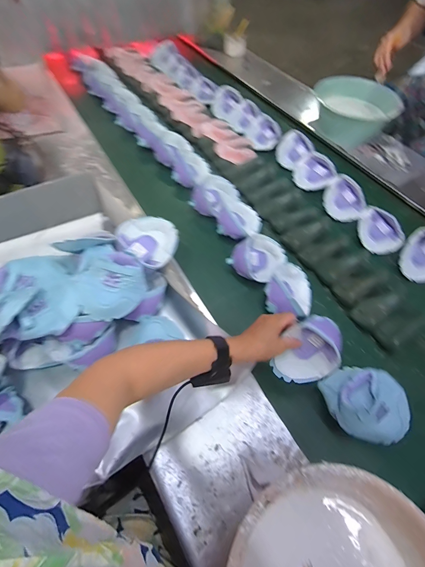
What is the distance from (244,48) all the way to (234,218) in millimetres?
1305

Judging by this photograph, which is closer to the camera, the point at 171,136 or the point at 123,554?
the point at 123,554

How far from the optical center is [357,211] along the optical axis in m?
0.94

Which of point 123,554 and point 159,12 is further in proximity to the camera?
point 159,12

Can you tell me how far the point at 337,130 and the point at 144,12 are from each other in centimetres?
121.7

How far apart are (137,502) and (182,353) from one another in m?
0.36

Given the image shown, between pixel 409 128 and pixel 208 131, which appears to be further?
pixel 409 128

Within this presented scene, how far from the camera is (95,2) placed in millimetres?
1407

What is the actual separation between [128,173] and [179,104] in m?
0.41

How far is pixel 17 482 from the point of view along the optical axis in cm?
19.5

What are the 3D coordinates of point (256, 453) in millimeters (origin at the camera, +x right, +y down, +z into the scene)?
(82, 314, 546)

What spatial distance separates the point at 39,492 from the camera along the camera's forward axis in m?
0.20

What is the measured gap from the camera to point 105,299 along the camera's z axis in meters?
0.59

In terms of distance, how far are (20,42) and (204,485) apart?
1.94 m

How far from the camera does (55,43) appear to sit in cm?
145.8

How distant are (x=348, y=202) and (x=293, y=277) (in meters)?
0.39

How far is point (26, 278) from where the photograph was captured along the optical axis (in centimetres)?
65.2

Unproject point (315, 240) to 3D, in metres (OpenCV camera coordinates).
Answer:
(0.296, -0.123, 0.844)

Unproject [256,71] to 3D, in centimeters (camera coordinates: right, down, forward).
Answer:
(24.3, -117.3, 161.4)

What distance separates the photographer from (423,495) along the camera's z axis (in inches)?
20.24

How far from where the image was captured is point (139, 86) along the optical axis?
1.39 metres

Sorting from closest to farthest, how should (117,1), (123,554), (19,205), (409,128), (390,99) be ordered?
(123,554) < (19,205) < (390,99) < (409,128) < (117,1)

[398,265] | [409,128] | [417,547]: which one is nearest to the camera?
[417,547]
